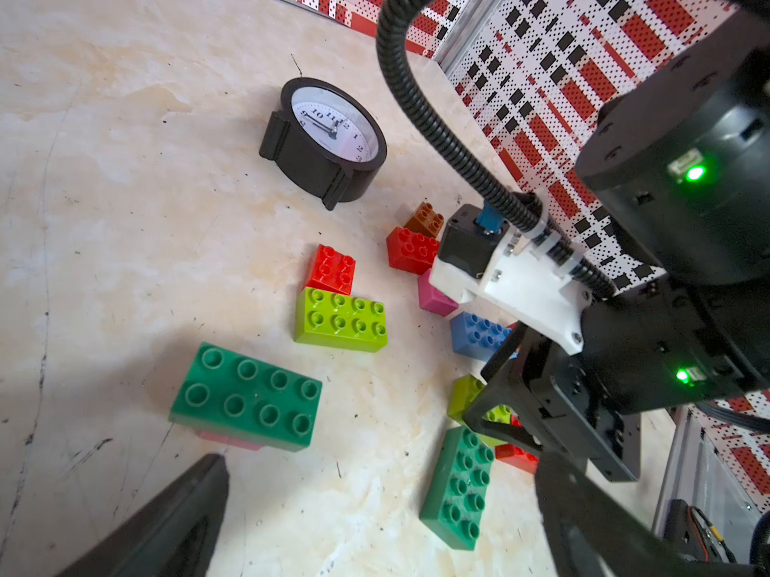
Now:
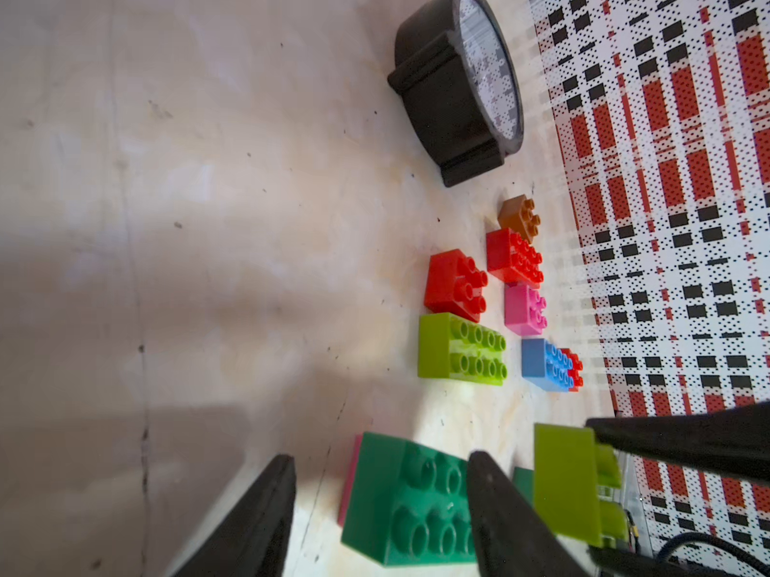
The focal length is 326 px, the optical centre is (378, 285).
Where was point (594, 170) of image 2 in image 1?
[549, 170]
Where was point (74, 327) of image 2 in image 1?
[8, 302]
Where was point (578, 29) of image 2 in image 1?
[492, 71]
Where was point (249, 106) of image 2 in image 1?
[133, 188]
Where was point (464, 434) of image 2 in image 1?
[361, 391]
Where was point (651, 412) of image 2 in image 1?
hidden
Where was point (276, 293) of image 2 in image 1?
[148, 285]
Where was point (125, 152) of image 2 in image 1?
[47, 221]
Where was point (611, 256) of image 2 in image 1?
[597, 240]
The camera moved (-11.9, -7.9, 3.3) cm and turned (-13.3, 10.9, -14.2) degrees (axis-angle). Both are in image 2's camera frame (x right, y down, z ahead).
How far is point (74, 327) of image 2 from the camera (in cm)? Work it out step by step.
In image 1: (8, 302)
Lens distortion: small
Without the rotation = (8, 302) rotated by (13.3, -10.9, 14.2) degrees = (-186, 82)
Parallax in x = -186 - 74 = -260 px
Pixels from centre = -186 - 378 = -564 px
Depth = (focal length × move right - pixels from centre × move ahead) / parallax = (326 × (-11.9) - (-564) × 3.3) / (-260) = (-3879.4 - (-1861.2)) / (-260) = -2018.2 / (-260) = 7.8 cm
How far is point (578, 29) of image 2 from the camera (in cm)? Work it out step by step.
In image 1: (492, 71)
Lens distortion: small, but non-square pixels can throw off triangulation
Estimated depth ≈ 55.2 cm
